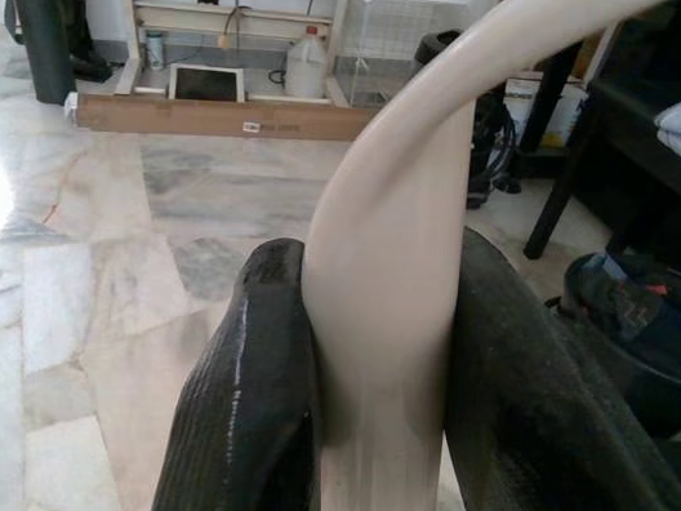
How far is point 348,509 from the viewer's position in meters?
0.089

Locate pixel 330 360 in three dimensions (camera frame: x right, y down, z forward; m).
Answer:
(-0.001, 0.014, 0.070)

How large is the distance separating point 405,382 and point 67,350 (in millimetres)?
979

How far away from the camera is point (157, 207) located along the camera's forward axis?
1.280 metres

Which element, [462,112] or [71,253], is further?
[71,253]

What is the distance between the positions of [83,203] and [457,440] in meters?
1.345

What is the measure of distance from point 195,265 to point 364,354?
111.4cm

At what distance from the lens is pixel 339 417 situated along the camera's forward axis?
7.6 cm

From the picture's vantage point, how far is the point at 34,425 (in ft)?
2.568

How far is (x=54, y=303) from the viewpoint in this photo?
0.978 metres

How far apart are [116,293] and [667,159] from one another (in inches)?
42.59

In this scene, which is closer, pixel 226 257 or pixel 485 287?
pixel 485 287

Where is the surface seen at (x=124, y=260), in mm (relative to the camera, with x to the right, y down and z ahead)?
(-470, 9, 1108)

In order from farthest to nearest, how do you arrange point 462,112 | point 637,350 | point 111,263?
point 111,263 → point 637,350 → point 462,112

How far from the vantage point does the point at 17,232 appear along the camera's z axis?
112.4 centimetres

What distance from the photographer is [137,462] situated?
2.509 feet

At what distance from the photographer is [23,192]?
124.1cm

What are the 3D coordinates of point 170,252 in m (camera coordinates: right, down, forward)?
(-0.383, -0.008, 1.156)

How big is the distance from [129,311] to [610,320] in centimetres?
85.0

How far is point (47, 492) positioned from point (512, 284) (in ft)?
2.763

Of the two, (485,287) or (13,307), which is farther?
(13,307)

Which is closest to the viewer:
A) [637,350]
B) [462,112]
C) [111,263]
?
[462,112]

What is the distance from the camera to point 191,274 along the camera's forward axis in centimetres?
110.9
